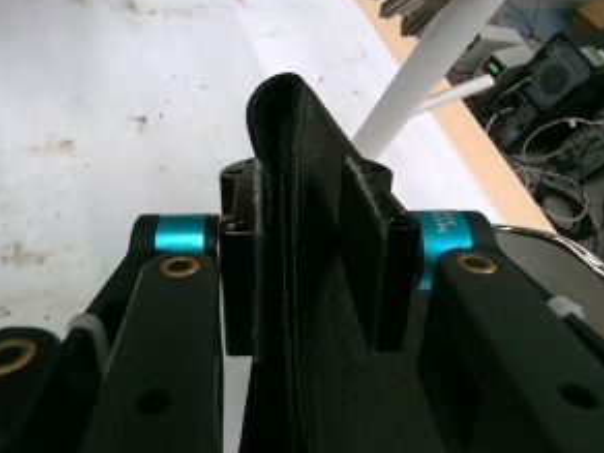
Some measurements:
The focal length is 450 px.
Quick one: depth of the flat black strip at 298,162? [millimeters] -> approx. 110 mm
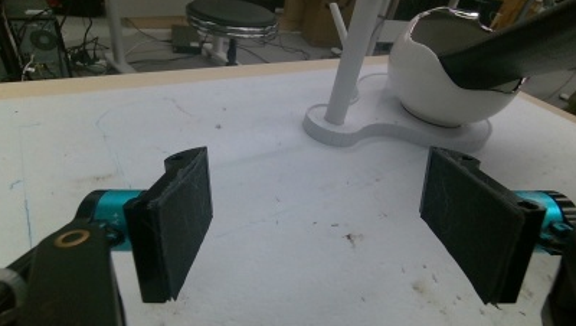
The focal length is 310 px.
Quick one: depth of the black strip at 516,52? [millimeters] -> approx. 235 mm
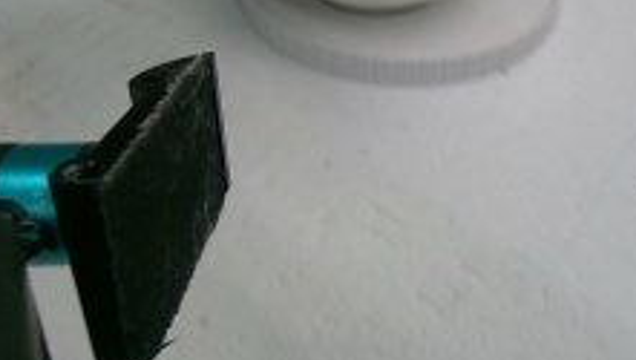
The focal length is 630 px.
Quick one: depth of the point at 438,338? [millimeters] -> approx. 194 mm
